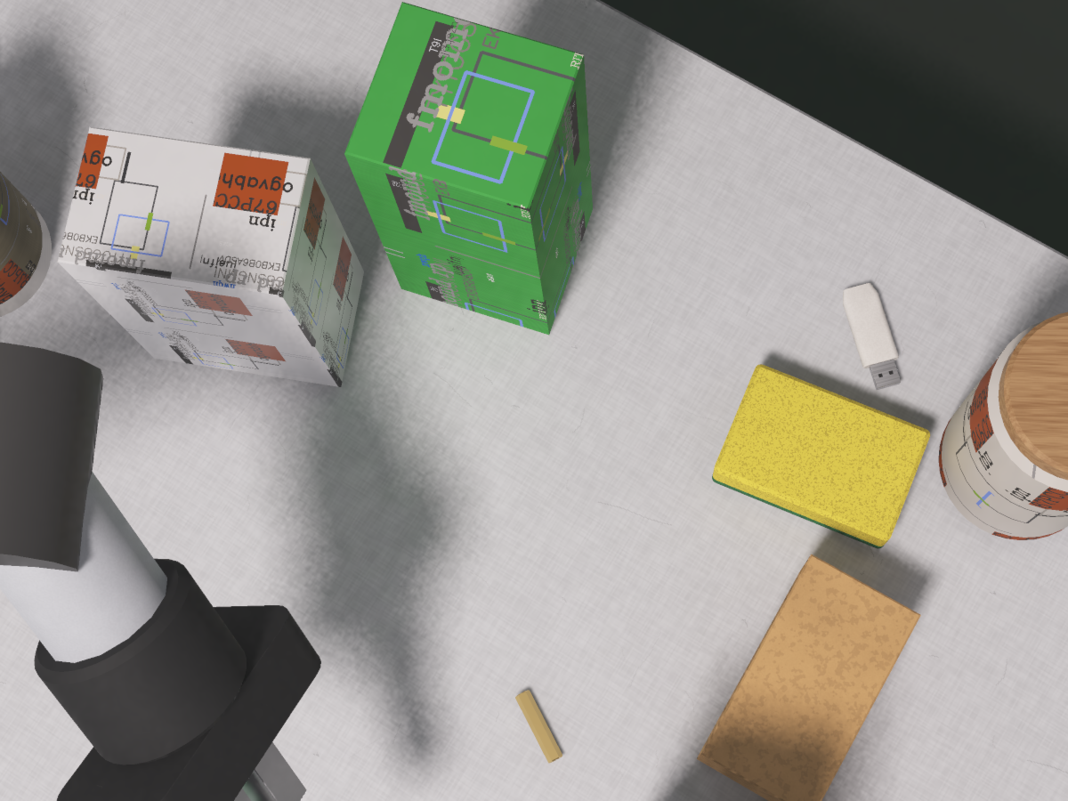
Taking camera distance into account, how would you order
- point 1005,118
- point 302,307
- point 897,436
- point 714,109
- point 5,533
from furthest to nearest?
point 1005,118, point 714,109, point 897,436, point 302,307, point 5,533

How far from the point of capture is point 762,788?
78.0cm

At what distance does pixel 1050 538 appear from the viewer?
855mm

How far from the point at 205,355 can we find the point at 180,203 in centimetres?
13.8

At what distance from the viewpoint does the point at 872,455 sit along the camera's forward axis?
84.0cm

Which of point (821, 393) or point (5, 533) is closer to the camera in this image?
point (5, 533)

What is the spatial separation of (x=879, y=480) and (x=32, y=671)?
413 millimetres

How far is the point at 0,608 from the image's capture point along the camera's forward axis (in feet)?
2.863

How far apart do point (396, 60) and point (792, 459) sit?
268mm

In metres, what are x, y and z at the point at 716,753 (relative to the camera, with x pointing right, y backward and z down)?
(0.079, -0.784, 0.154)

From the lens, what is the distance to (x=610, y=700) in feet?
2.781

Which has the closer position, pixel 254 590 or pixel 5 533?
pixel 5 533

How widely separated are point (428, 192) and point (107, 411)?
0.821 feet

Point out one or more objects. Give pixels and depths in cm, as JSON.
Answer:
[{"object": "box", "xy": [809, 685], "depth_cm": 78.9}]

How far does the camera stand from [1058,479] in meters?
0.730

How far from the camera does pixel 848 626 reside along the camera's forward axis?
0.794 m

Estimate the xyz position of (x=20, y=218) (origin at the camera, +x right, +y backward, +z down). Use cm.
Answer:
(-24.7, -86.8, -8.8)

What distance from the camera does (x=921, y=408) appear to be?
87.2 cm
